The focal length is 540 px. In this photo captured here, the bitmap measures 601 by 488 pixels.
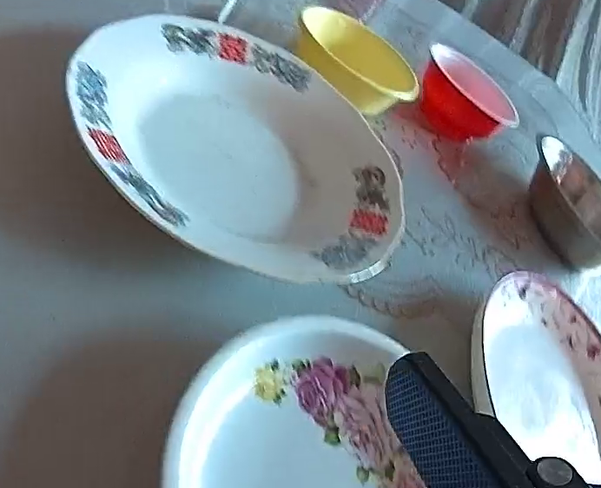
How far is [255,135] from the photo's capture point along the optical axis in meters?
0.326

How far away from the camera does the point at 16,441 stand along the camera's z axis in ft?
0.516

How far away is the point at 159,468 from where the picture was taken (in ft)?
0.597

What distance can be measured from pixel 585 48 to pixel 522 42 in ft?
0.964

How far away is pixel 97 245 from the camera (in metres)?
0.224

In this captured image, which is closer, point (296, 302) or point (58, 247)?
point (58, 247)

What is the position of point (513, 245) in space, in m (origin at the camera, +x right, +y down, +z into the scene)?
(0.188, 0.004, 0.440)

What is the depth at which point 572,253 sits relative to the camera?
0.467 metres

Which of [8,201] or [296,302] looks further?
[296,302]

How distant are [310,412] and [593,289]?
0.402 m

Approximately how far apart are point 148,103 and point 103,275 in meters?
0.112

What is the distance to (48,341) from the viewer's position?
186mm

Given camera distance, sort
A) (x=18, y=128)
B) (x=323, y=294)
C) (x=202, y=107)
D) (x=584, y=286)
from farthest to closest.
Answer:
(x=584, y=286)
(x=202, y=107)
(x=323, y=294)
(x=18, y=128)

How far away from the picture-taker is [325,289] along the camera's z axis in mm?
283

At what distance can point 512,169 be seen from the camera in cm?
54.5

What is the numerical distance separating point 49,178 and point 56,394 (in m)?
0.108

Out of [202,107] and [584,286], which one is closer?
[202,107]

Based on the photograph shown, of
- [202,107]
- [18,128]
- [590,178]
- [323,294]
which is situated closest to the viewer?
[18,128]

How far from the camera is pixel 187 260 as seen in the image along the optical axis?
0.809 ft

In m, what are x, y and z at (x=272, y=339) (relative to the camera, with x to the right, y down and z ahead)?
(-0.010, 0.038, 0.212)

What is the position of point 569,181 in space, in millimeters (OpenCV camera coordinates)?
(296, -59, 524)

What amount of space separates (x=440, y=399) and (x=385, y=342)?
0.485ft

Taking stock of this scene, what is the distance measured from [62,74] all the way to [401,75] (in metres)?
0.289
